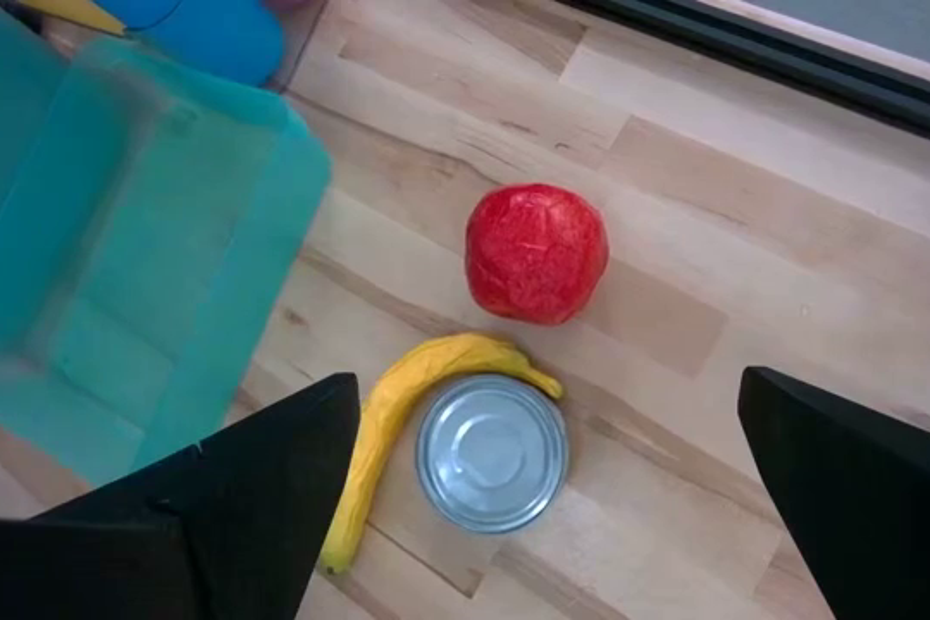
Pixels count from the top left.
**Question:** Pulling a blind down over this picture from the top, which disappears first: the banana or the red apple?
**Answer:** the red apple

**Question:** Sweeping across the picture rightward, which of the banana or the red apple gets touched first?
**Answer:** the banana

**Question:** Would shifting the red apple to the right, in the camera's view, reduce its clearance from the banana?
**Answer:** no

**Question:** Sliding a ruler held flat across the picture from its top edge downward, which of the banana or the red apple does the ruler reach first?
**Answer:** the red apple

